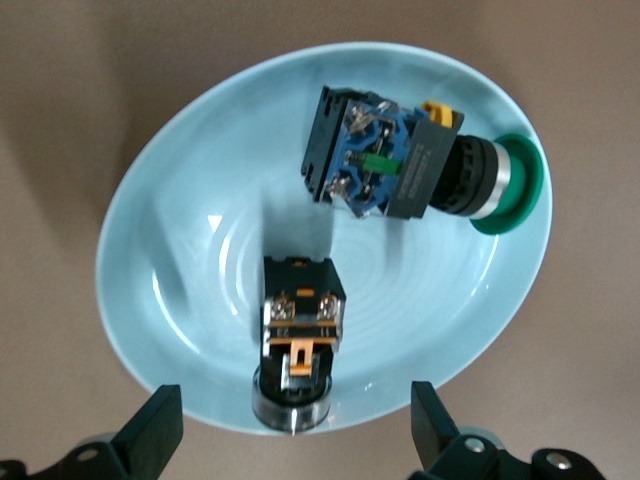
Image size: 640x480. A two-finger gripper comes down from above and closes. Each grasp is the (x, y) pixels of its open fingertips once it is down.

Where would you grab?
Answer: [[227, 329], [345, 325]]

